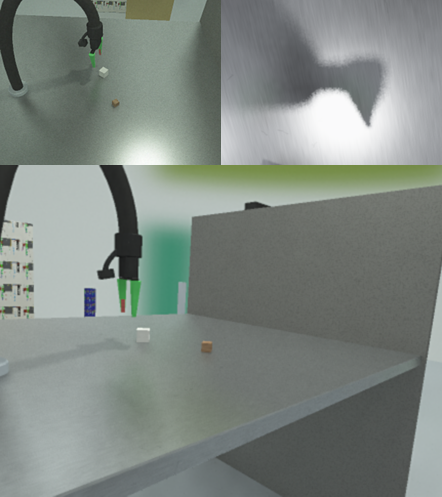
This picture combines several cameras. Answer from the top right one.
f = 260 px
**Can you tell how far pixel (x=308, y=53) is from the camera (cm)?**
Somewhere near 16.3 centimetres.

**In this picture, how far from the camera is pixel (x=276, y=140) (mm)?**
The camera is 167 millimetres from pixel (x=276, y=140).

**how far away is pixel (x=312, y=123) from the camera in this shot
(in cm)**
Its depth is about 16.8 centimetres.

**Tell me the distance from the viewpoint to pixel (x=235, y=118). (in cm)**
Roughly 16.1 centimetres.

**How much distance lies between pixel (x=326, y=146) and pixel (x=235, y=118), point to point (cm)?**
~6.2 centimetres

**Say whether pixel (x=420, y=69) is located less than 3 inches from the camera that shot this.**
no

